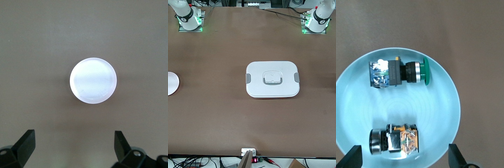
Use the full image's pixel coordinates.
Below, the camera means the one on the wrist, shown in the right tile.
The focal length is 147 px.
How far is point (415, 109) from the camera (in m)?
0.224
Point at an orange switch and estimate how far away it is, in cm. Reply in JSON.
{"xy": [397, 138], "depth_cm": 19.7}
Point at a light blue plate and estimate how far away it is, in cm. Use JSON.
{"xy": [355, 113], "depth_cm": 21.6}
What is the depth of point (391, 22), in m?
0.212
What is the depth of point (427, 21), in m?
0.216
